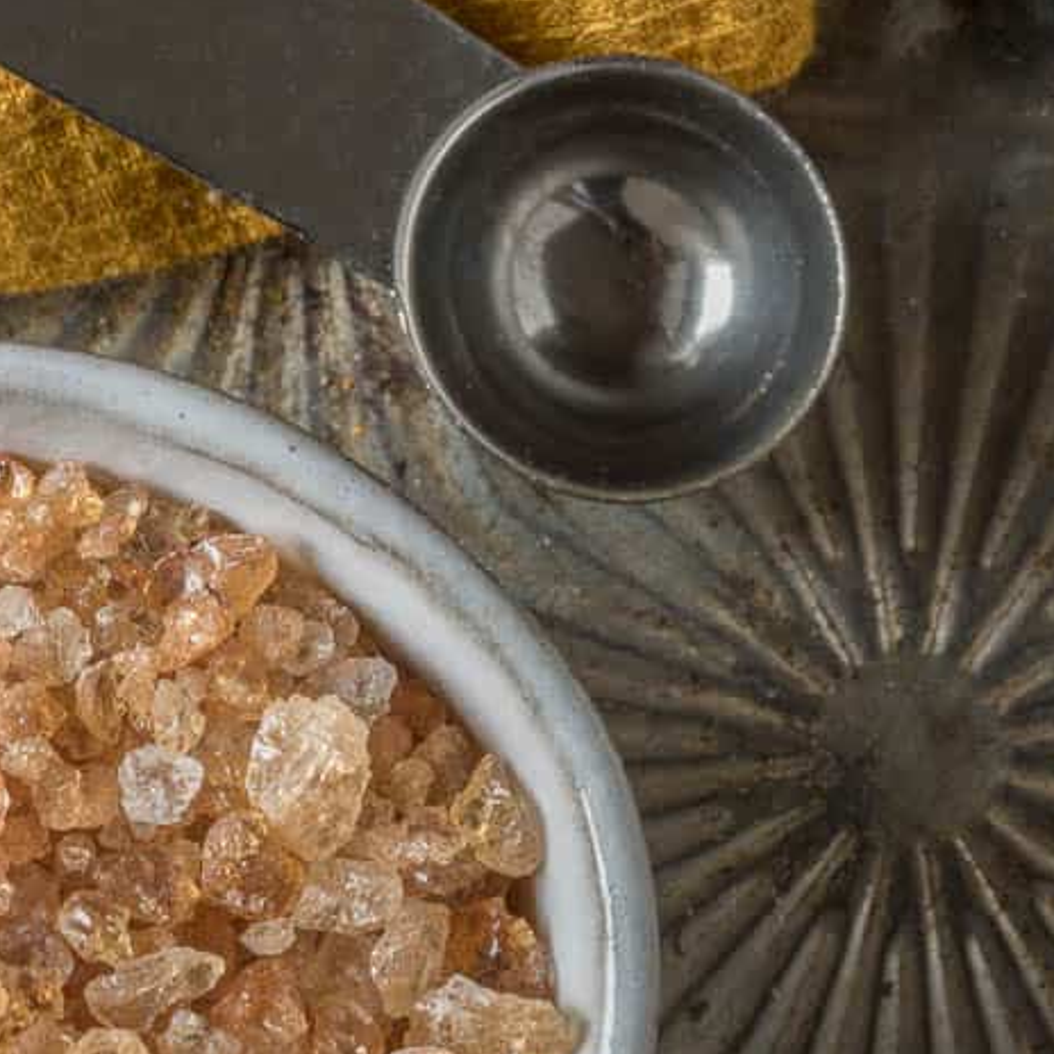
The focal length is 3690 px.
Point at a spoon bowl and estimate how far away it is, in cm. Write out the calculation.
Pixel: (618, 275)
Endpoints: (423, 157), (809, 396)
Size in the image = √((809 - 423)² + (396 - 157)²) = 454 px
Real size ≈ 3.2 cm
Depth = focal length × real size / size in the image = 3690 × 3.2 / 454 = 26.0 cm
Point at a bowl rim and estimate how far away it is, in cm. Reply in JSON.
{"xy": [148, 419], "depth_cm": 24.2}
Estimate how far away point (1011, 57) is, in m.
0.273
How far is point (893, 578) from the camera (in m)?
0.272
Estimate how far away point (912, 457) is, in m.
0.272
